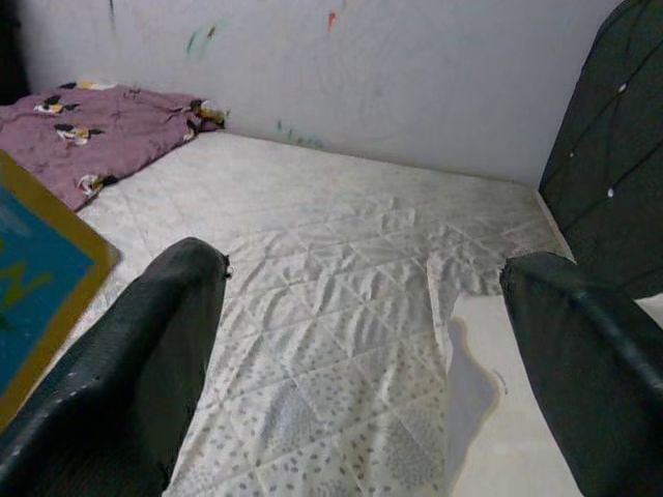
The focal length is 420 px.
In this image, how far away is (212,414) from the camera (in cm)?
53.4

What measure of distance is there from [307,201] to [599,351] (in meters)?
1.018

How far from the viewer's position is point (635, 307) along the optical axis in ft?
0.231

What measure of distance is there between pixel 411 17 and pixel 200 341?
4.269 ft

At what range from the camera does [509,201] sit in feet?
3.849

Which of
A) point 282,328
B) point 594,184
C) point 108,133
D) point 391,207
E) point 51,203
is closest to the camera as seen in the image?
point 51,203

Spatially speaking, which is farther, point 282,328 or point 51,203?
point 282,328

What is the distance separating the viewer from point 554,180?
1146 mm

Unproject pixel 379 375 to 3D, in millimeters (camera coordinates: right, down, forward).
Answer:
(72, 189, 619)

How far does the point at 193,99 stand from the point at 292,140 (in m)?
0.364

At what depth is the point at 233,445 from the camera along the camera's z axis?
1.645ft

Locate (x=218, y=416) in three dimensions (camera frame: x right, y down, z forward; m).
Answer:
(-0.141, 0.214, 0.532)

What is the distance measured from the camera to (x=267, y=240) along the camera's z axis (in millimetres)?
894

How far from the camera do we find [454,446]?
45.7 centimetres

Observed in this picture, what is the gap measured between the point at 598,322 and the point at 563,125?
129.7cm

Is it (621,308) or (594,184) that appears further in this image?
(594,184)

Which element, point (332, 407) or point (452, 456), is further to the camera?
point (332, 407)

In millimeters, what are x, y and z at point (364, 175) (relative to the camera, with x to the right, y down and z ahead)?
(99, -208, 1244)

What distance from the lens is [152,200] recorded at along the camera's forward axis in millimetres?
1000

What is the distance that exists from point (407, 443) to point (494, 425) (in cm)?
14.9

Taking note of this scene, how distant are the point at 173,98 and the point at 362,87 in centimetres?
64.9

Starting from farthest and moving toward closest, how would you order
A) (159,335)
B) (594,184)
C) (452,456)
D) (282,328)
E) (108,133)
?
(108,133), (594,184), (282,328), (452,456), (159,335)

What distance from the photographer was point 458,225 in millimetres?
1033
